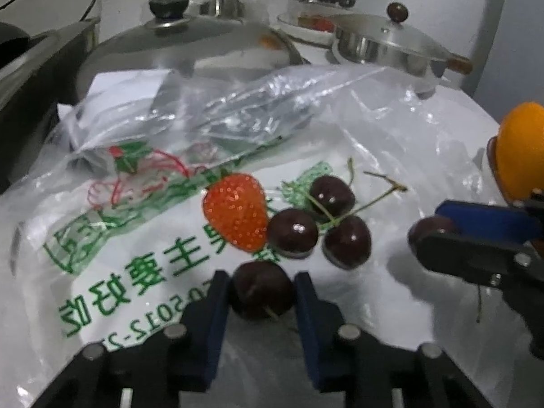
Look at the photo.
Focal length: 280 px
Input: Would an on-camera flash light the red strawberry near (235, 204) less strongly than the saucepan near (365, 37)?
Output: no
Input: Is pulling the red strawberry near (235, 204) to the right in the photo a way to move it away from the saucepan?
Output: no
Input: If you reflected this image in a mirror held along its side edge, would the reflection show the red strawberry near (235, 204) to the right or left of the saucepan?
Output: right
